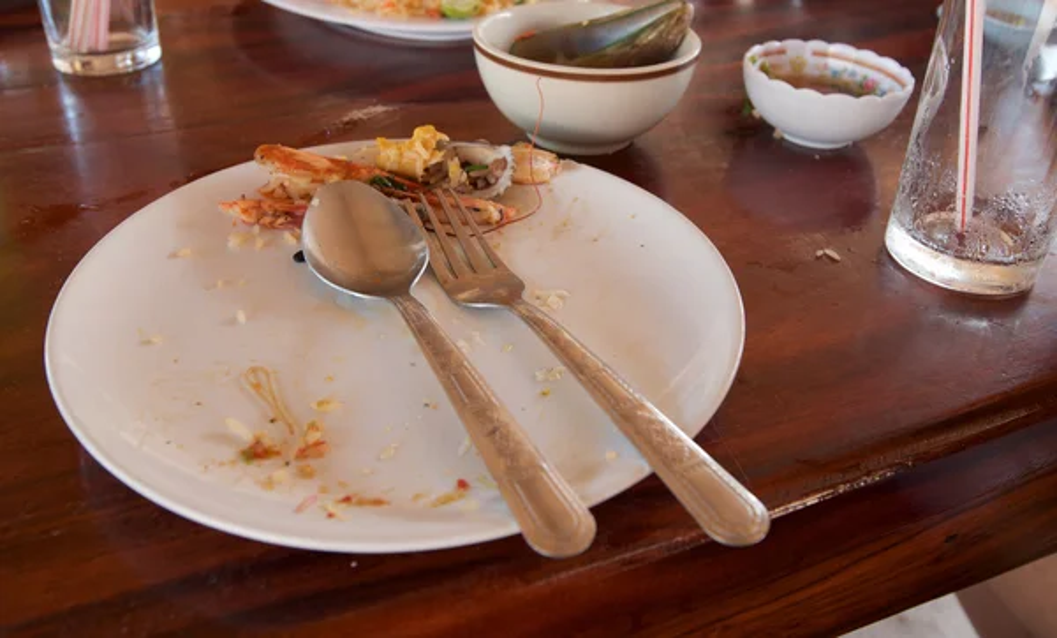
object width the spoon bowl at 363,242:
4 cm
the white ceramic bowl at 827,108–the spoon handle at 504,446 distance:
28 cm
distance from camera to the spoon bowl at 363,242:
48 cm
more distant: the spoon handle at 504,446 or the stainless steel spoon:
the stainless steel spoon
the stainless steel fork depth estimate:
41 cm
